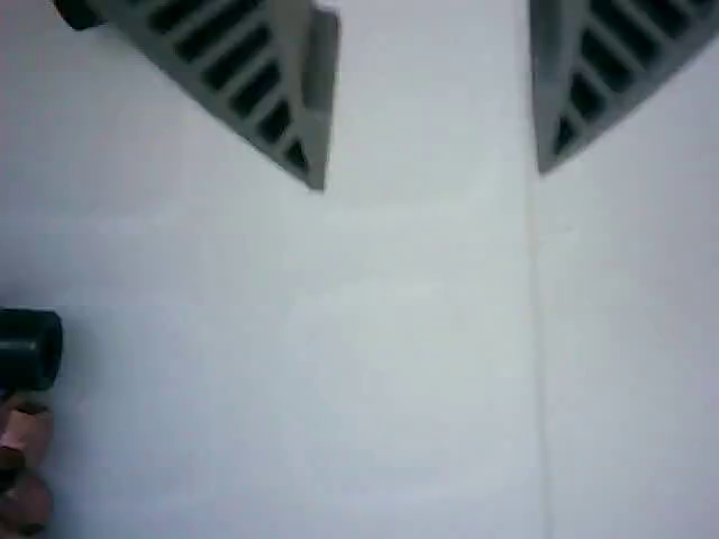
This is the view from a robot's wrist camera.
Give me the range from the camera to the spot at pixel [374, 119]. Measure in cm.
The camera is 22.6cm from the spot at pixel [374, 119].

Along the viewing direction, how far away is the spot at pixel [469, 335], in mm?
Roughly 217mm from the viewpoint.

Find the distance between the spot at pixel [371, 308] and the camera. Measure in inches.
8.6in from the camera.

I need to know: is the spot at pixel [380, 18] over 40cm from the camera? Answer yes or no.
No.

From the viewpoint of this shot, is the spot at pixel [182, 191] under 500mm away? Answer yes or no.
Yes.

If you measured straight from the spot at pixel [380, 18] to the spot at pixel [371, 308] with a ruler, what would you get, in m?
0.131m

